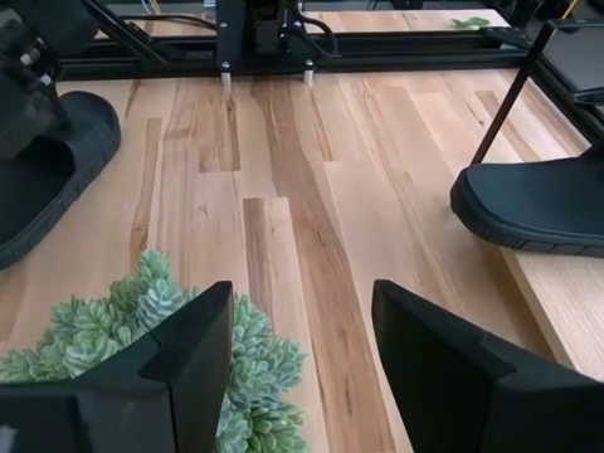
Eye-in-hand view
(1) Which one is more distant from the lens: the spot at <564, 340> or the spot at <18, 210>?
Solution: Probably the spot at <18, 210>.
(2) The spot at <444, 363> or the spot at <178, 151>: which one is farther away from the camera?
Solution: My answer is the spot at <178, 151>.
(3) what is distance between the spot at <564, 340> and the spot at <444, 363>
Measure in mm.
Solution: About 260 mm apart.
